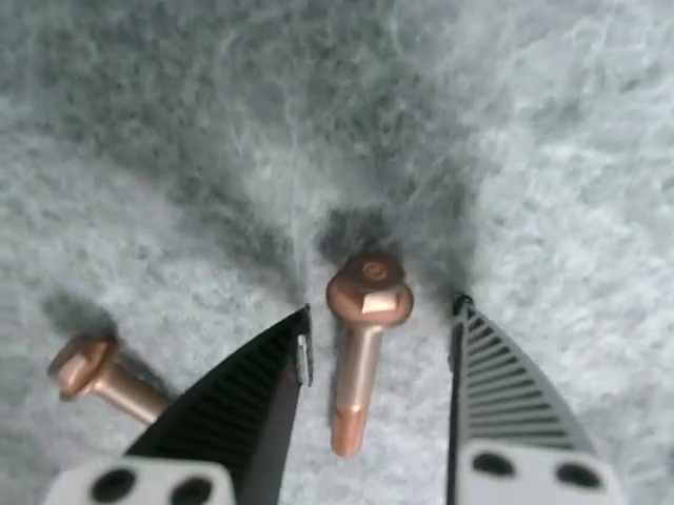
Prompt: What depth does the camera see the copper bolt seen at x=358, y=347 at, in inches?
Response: 4.4 inches.

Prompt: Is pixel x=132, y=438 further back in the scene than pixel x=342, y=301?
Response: Yes.

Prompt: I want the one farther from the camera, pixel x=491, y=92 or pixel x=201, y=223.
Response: Pixel x=201, y=223.

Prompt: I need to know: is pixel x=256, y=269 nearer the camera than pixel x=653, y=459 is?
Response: Yes.

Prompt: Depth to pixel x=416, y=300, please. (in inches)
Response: 4.7 inches.

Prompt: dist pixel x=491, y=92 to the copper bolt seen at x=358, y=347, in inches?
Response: 2.5 inches.

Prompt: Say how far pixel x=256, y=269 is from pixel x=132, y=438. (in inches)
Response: 3.4 inches.

